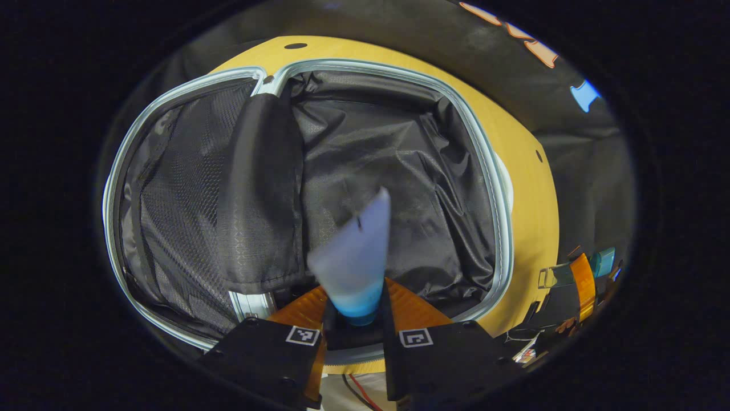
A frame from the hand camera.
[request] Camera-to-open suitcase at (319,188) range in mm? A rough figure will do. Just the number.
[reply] 179
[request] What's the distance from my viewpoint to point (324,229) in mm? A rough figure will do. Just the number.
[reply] 171
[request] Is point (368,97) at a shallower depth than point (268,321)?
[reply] No.
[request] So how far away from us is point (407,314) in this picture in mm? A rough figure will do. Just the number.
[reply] 86
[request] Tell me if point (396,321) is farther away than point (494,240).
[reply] No.
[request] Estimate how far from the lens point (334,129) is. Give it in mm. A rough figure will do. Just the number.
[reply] 186
